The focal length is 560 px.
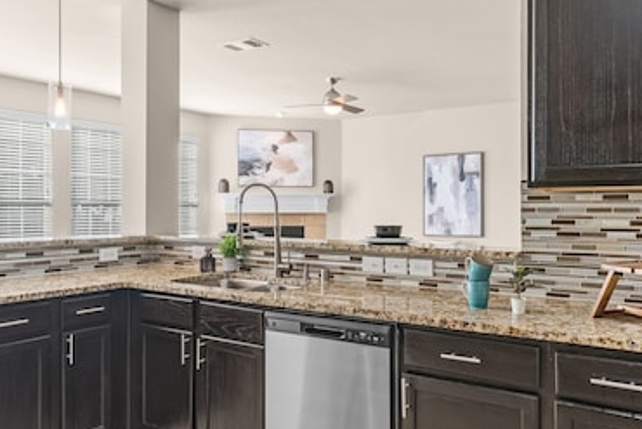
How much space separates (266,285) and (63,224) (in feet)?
14.9

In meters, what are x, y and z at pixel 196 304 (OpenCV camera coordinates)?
(-0.60, 0.44, 2.78)

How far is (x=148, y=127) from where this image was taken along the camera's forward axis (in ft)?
13.1

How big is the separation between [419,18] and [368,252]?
225cm

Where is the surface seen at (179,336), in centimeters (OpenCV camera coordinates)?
(-70, 61, 286)

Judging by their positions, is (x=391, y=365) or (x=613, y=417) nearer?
(x=613, y=417)

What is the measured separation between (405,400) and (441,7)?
2.97 m

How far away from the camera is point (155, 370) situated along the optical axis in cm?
299

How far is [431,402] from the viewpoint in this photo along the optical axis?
2.03m

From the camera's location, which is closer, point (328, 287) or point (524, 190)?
point (524, 190)

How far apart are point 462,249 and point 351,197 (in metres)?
6.05

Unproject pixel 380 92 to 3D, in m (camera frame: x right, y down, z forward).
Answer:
(0.76, -1.51, 6.89)

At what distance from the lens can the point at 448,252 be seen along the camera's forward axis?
8.38 feet

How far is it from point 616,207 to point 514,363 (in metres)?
0.85

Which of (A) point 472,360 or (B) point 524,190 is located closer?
(A) point 472,360

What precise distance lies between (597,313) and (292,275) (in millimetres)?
1709

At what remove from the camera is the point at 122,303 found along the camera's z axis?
3.10 metres

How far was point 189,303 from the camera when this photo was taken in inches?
110

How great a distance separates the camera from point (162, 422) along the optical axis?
2.97 m

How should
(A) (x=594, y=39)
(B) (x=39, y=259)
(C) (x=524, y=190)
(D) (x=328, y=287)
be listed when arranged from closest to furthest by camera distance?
(A) (x=594, y=39) < (C) (x=524, y=190) < (D) (x=328, y=287) < (B) (x=39, y=259)

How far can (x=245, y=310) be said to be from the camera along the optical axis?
257 centimetres

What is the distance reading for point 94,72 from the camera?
601 centimetres

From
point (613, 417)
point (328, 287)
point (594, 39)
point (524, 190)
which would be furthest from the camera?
point (328, 287)
